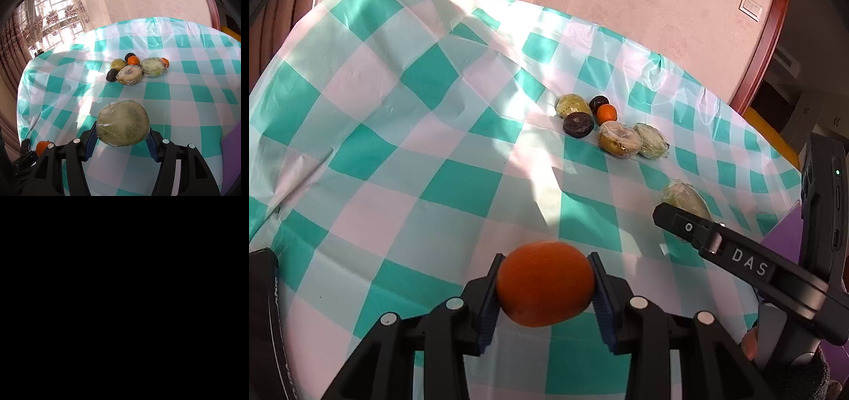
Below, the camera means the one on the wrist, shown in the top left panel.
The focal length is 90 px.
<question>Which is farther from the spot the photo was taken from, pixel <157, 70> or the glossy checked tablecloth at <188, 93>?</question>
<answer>pixel <157, 70></answer>
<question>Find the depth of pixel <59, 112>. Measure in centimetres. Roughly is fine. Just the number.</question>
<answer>21</answer>
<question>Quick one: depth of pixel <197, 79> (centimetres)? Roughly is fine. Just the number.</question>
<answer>19</answer>
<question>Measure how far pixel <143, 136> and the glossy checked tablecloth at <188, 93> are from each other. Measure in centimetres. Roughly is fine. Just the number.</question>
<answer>16</answer>
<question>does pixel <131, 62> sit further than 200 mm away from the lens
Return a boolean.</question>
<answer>true</answer>
